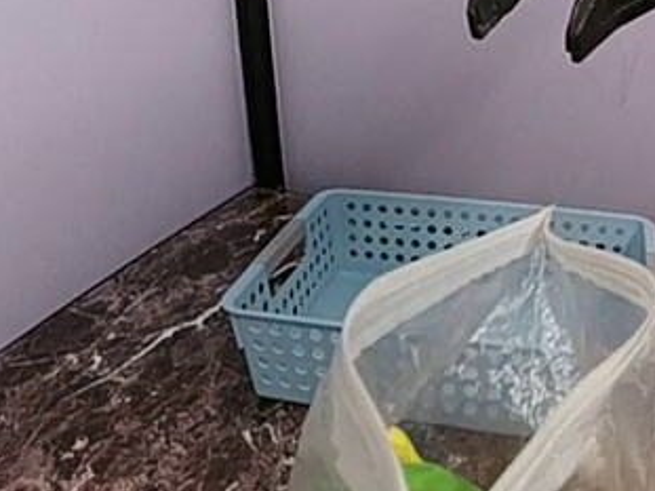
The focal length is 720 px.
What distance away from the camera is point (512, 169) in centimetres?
80.3

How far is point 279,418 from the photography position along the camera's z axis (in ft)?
1.672

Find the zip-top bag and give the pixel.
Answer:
[597, 458]

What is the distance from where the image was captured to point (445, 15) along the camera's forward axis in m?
0.772

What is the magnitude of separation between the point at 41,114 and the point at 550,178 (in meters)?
0.544

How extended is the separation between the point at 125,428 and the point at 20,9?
0.395 metres

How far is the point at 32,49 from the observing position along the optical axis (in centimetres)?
63.7

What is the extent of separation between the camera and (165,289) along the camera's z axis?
0.695 metres

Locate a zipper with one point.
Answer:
(470, 256)

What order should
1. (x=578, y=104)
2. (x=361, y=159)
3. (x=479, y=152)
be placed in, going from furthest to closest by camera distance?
(x=361, y=159)
(x=479, y=152)
(x=578, y=104)

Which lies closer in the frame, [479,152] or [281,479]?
[281,479]

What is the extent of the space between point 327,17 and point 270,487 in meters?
0.595

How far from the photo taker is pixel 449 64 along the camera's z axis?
793 millimetres

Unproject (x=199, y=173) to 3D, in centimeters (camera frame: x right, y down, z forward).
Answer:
(-15.6, -8.7, 86.6)

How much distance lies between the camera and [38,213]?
0.675 m

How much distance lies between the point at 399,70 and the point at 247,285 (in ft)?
1.356

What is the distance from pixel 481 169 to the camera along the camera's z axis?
32.42 inches

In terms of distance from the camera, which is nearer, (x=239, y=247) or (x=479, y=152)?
(x=239, y=247)

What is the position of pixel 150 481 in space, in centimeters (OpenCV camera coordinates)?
(-12.2, 15.6, 46.1)
